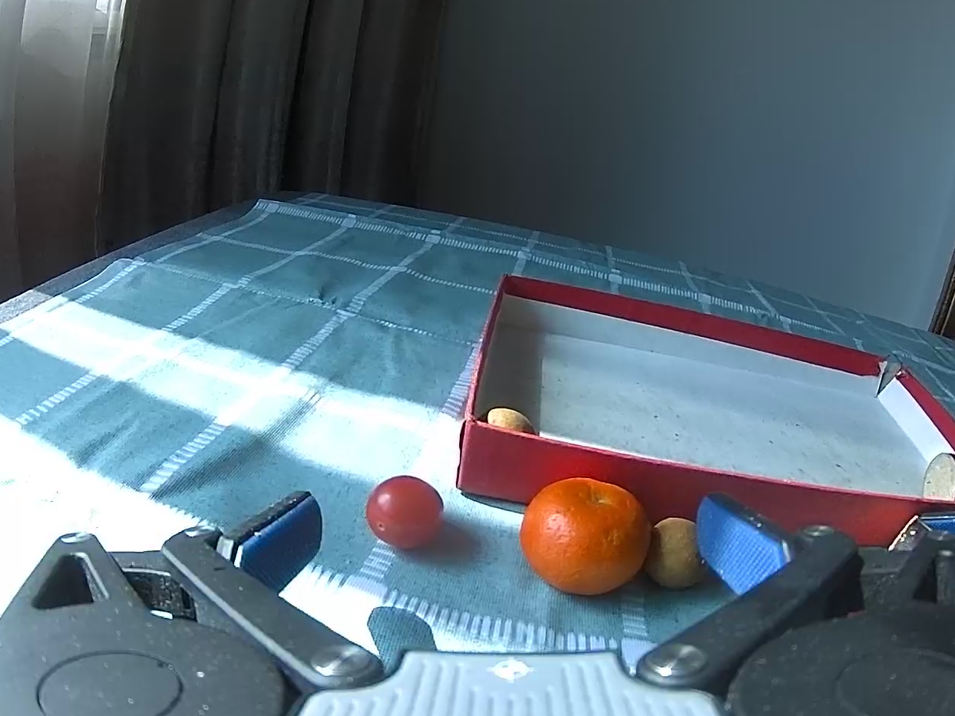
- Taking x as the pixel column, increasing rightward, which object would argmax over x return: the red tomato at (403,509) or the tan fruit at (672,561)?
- the tan fruit
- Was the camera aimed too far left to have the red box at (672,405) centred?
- yes
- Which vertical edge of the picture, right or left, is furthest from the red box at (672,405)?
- left
